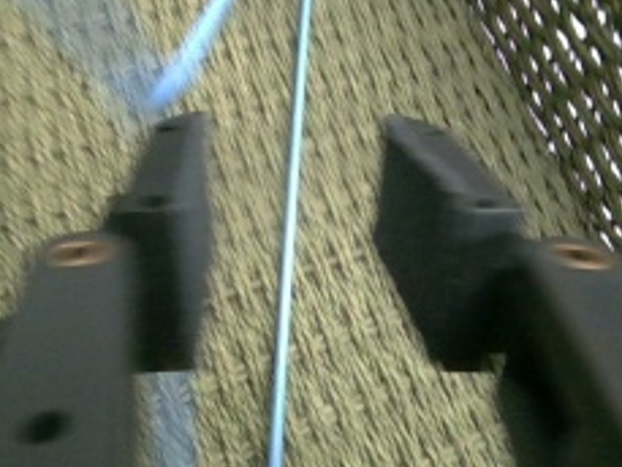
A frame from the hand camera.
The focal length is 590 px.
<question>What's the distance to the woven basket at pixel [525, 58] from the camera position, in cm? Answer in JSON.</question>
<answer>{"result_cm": 27}</answer>
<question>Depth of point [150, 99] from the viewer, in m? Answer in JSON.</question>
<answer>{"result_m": 0.22}</answer>
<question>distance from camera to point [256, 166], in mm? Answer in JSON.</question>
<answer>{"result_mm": 227}</answer>
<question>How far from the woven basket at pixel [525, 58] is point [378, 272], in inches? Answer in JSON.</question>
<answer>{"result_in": 5}</answer>
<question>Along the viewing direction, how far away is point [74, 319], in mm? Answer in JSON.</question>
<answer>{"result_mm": 65}</answer>
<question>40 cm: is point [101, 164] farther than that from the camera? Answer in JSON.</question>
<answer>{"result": false}</answer>
